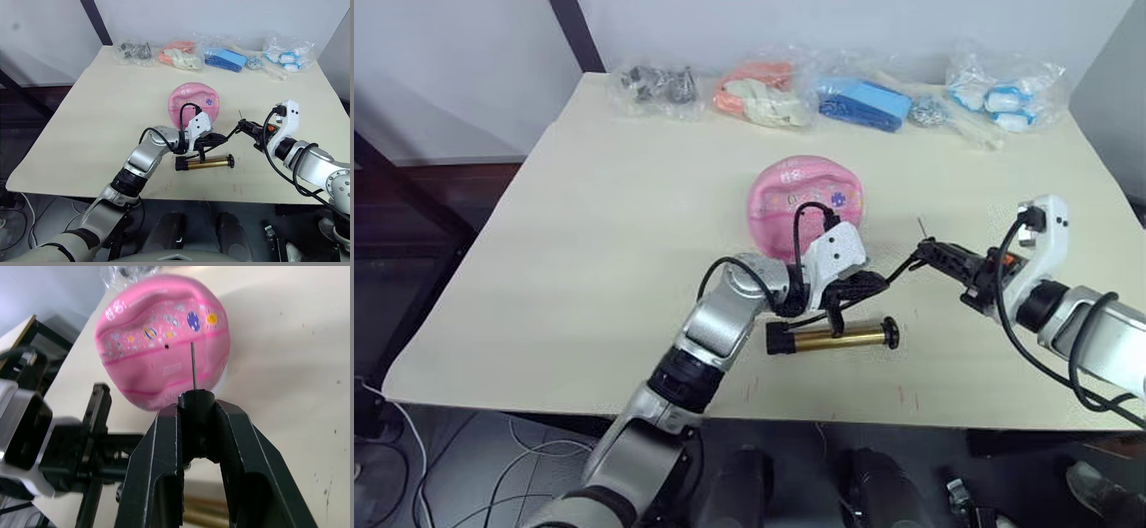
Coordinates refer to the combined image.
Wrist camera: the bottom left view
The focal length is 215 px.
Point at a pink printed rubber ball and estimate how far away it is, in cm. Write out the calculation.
Position in the image: (164, 336)
Endpoints: (102, 362), (226, 315)
Size in pixels = sqrt((226 - 102)^2 + (362 - 315)^2) = 133 px
Real size ≈ 16.2 cm
Distance = focal length * real size / size in pixels = 215 * 16.2 / 133 = 26.2 cm
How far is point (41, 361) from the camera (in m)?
0.15
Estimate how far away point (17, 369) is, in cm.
13.7
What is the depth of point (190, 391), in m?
0.09
